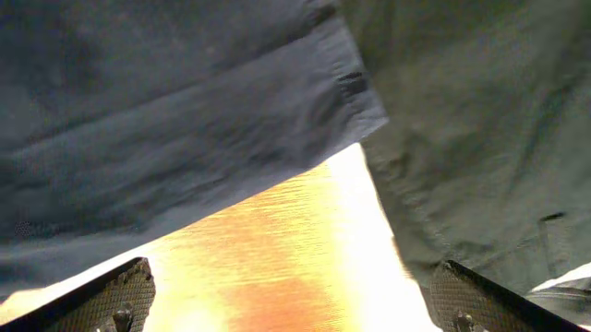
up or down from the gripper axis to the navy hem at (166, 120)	up
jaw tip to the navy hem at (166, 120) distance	12.3 cm
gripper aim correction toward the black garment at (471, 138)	right 9.4 cm; up 1.8 cm
